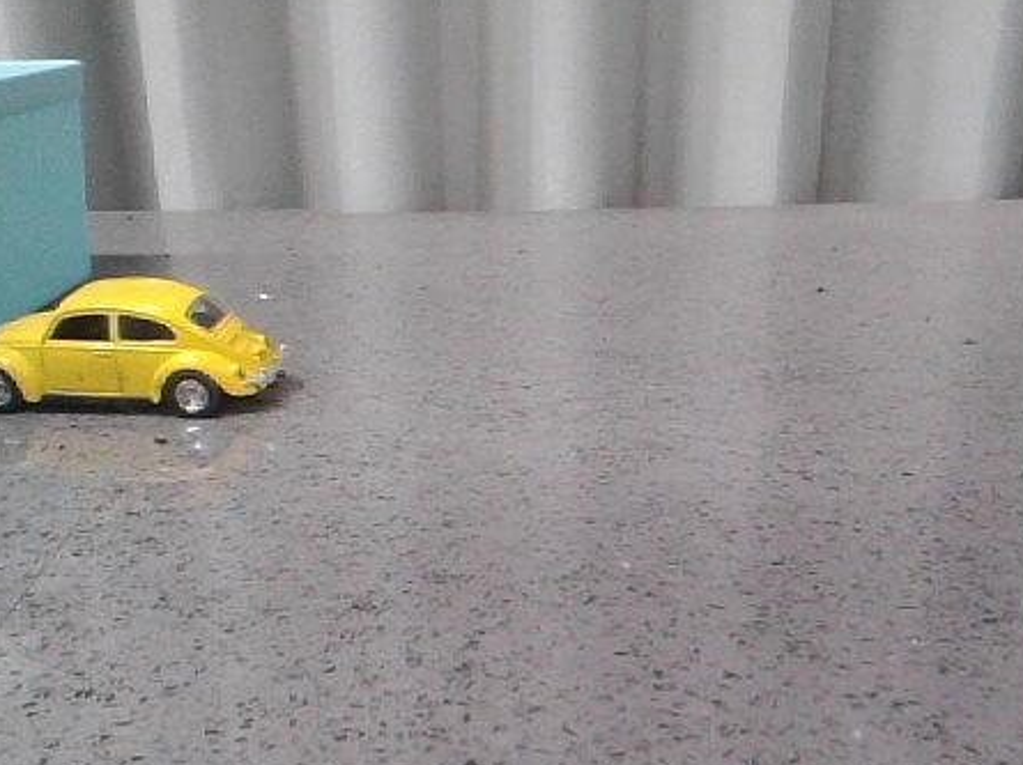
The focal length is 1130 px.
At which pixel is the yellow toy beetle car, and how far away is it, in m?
(168, 341), 0.379 m
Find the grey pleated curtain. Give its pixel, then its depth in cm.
(219, 70), 71.6 cm
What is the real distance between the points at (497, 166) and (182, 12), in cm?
22.7
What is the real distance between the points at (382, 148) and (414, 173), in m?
0.032
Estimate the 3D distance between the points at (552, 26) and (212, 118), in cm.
22.2
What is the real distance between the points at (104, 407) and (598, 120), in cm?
43.1
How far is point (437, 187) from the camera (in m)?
0.762
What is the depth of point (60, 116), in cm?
51.5
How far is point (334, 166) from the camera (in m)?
0.737
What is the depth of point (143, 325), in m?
0.380
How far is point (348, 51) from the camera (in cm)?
68.9
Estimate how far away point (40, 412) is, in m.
0.388
